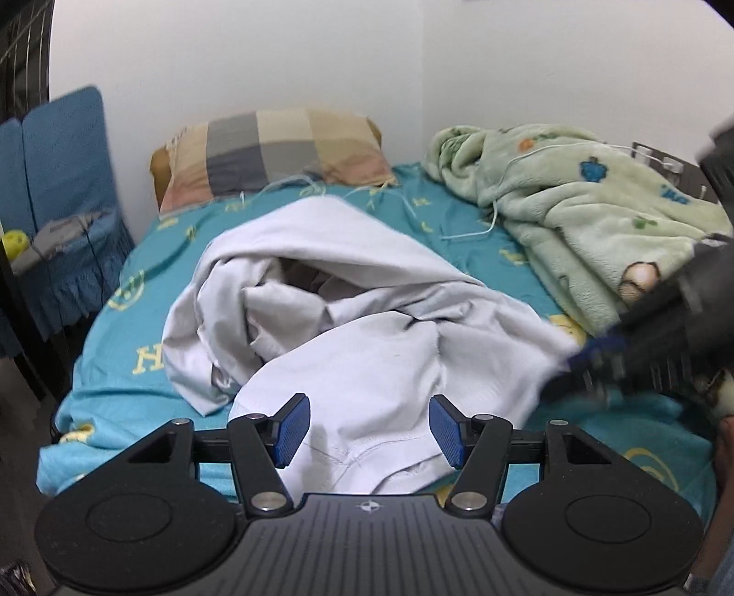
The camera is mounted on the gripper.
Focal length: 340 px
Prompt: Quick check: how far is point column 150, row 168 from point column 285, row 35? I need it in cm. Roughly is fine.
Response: The real-world distance between point column 150, row 168 and point column 285, row 35 is approximately 70 cm.

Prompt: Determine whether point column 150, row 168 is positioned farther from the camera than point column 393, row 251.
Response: yes

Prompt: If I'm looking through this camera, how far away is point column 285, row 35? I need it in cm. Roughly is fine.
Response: The z-distance from the camera to point column 285, row 35 is 92 cm.

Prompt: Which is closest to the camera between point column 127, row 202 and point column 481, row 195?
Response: In this photo, of point column 127, row 202 and point column 481, row 195, the one closer to the camera is point column 481, row 195.

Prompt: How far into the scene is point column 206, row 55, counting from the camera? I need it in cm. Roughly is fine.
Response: Relative to the camera, point column 206, row 55 sits at a depth of 86 cm.

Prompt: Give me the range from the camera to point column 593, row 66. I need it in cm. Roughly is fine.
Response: From the lens, point column 593, row 66 is about 57 cm away.

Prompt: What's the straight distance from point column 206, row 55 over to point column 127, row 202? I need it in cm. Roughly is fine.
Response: The distance from point column 206, row 55 to point column 127, row 202 is 63 cm.

